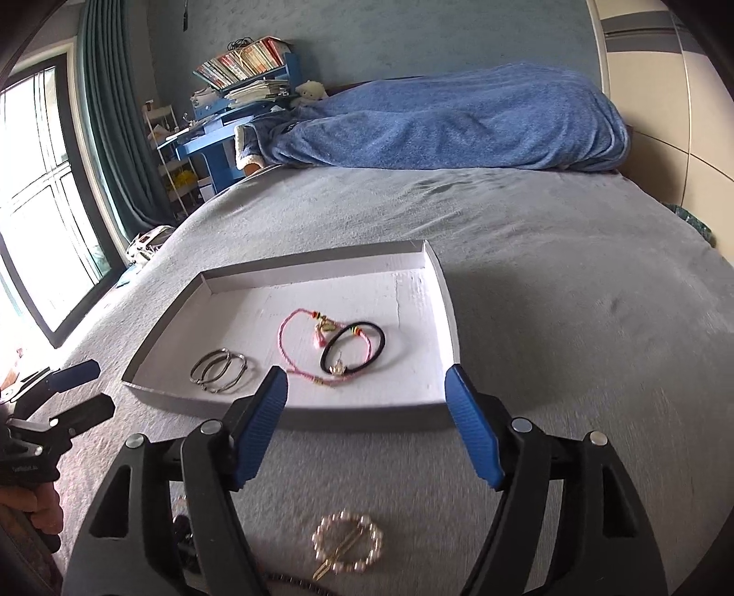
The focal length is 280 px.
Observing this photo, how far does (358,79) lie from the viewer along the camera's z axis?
1.267 metres

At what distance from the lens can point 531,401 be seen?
16.4 cm

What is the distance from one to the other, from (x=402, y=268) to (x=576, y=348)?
0.197m

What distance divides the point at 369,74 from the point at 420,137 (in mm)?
958

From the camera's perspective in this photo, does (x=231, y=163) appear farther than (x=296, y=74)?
Yes

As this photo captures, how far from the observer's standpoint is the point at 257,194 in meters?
0.716

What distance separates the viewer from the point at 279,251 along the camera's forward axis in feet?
1.378

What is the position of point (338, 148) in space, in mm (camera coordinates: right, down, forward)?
(-84, -510, 842)

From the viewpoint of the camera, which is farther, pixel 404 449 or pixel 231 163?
pixel 231 163

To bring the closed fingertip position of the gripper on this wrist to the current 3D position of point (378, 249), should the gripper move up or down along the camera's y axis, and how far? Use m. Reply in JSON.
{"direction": "up", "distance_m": 0.091}

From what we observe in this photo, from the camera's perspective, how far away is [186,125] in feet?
3.731

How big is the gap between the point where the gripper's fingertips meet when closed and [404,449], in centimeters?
6.9

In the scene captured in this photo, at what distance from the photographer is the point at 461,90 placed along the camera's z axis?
75.7cm

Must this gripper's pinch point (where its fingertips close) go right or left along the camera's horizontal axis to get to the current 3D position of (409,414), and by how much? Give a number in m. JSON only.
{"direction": "right", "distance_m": 0.025}

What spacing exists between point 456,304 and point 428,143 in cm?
68.8

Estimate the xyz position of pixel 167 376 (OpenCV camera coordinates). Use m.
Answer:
(-0.204, 0.078, 0.235)

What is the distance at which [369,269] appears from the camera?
1.015 feet

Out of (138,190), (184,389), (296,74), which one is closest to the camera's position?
(184,389)

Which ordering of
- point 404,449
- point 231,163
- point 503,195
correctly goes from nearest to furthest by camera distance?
point 404,449 < point 503,195 < point 231,163

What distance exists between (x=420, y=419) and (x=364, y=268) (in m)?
0.190

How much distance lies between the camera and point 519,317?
0.753 feet

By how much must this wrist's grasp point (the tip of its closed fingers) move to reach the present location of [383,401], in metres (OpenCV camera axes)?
(0.013, 0.033, 0.059)

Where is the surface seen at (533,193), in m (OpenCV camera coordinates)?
(0.351, -0.222, 0.477)

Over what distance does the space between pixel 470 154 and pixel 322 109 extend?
2.344 feet

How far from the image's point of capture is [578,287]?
243 millimetres

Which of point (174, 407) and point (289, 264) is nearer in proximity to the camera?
point (174, 407)

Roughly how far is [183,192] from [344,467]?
7.489 feet
